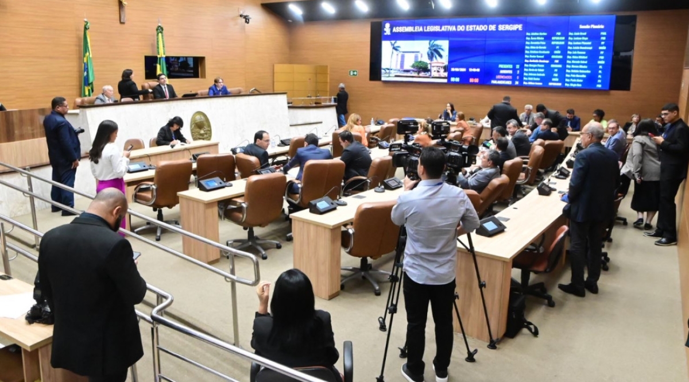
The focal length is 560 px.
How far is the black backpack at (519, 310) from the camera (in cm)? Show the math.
Opposite edges: (513, 290), (513, 338)
Real size ≈ 37.2 cm
Size in the image = 338 - 290 = 48 px
Distance from the camera = focal length × real size / size in the image = 560 × 37.2 / 48 = 434.0 cm
